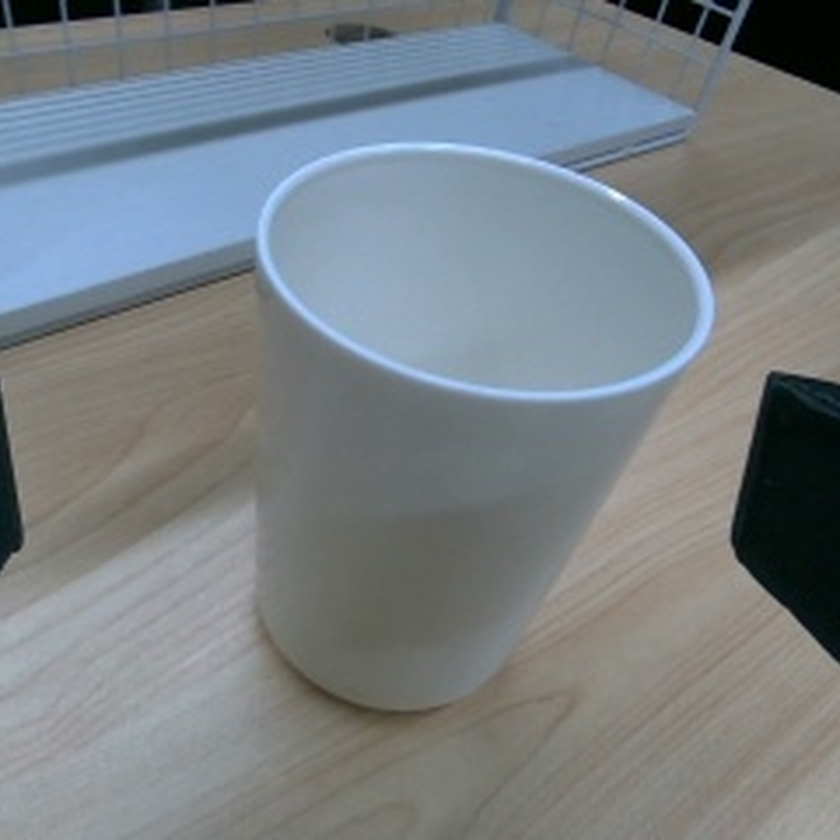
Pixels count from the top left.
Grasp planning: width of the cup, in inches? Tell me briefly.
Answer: I'd put it at 2.4 inches.
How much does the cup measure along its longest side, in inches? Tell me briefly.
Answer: Probably 4.4 inches.
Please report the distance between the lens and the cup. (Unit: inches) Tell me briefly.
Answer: Its depth is about 4.1 inches.
